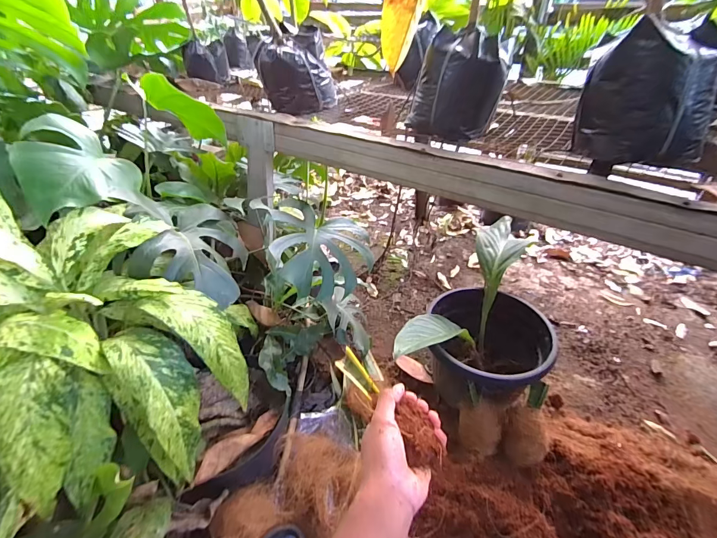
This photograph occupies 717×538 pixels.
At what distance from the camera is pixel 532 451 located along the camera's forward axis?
0.83m

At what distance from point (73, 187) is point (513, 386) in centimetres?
101.7

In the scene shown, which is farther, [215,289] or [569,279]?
[569,279]

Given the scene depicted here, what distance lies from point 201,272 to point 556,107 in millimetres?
968

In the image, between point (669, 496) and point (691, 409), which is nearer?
point (669, 496)

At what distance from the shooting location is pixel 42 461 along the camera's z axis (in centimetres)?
49.9

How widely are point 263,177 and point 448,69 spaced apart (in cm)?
53.8

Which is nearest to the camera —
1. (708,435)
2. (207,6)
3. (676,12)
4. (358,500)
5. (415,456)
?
(358,500)

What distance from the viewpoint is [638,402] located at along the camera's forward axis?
3.533 ft

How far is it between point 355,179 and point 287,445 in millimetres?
1767

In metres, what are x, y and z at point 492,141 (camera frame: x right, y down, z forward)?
(0.298, -0.285, 0.805)

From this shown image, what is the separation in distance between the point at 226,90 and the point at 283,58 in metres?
0.62

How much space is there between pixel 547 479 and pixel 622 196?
657 mm

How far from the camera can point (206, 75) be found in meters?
1.31

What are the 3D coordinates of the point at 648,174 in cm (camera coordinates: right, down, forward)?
(49.2, -16.0, 61.2)

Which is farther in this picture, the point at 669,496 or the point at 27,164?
the point at 669,496

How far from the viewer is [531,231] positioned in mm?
1817

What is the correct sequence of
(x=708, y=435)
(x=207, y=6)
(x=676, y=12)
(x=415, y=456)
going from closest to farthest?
1. (x=415, y=456)
2. (x=708, y=435)
3. (x=676, y=12)
4. (x=207, y=6)

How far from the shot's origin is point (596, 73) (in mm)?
589

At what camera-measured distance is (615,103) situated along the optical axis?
57.6 cm

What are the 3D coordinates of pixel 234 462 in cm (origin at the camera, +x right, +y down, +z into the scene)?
(-25.9, 40.3, 75.4)

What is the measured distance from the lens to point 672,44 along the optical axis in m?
0.52

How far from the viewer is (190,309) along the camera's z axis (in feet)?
2.13
